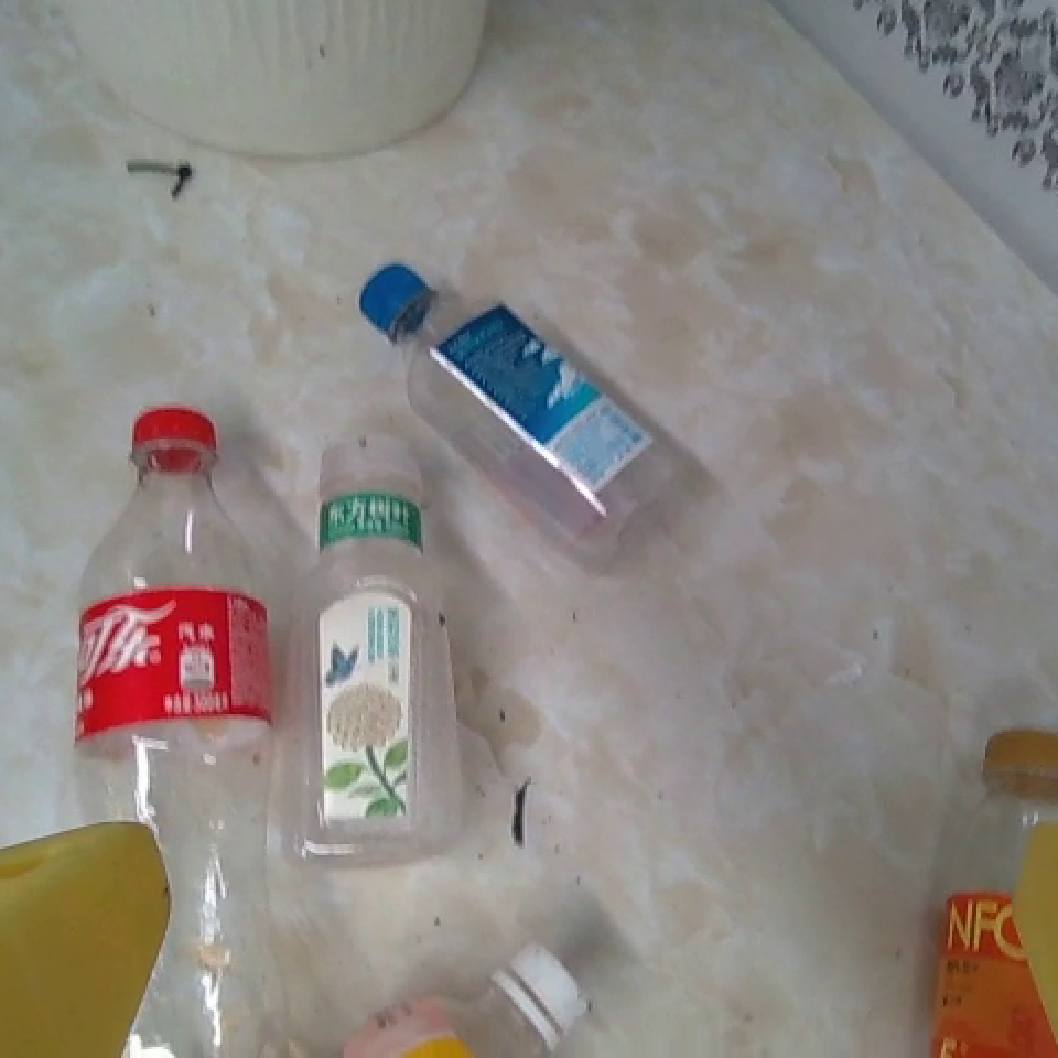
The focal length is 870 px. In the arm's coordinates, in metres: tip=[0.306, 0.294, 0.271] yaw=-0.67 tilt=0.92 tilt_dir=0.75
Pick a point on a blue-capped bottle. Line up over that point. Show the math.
Blue-capped bottle: pixel (523, 408)
Going straight down, the gripper lands at: (459, 934)
Error right in the image ≈ 0.012 m
Error up in the image ≈ 0.193 m
Image right, in the arm's axes = (cos(yaw), sin(yaw)) = (cos(-0.67), sin(-0.67)) = (0.784, -0.621)
Image up, in the arm's axes = (-sin(yaw), cos(yaw)) = (0.621, 0.784)
Move = error right * image right + error up * image up = 0.012 * (0.784, -0.621) + 0.193 * (0.621, 0.784) = (0.129, 0.144) m
New position = tip + move = (0.306, 0.294) + (0.129, 0.144) = (0.435, 0.438) m
Distance to move = sqrt(0.129^2 + 0.144^2) = 0.193 m
Lined up to begin with (within 0.02 m)? 0.193 >= 0.02, so no
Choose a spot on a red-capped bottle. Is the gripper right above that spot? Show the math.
Red-capped bottle: pixel (175, 644)
Going straight down, the gripper lands at: (459, 934)
Error right in the image ≈ -0.101 m
Error up in the image ≈ 0.086 m
Image right, in the arm's axes = (cos(yaw), sin(yaw)) = (cos(-0.67), sin(-0.67)) = (0.784, -0.621)
Image up, in the arm's axes = (-sin(yaw), cos(yaw)) = (0.621, 0.784)
Move = error right * image right + error up * image up = -0.101 * (0.784, -0.621) + 0.086 * (0.621, 0.784) = (-0.026, 0.130) m
New position = tip + move = (0.306, 0.294) + (-0.026, 0.130) = (0.280, 0.424) m
Distance to move = sqrt((-0.026)^2 + 0.130^2) = 0.133 m
Lined up (within 0.02 m)? 0.133 >= 0.02, so no
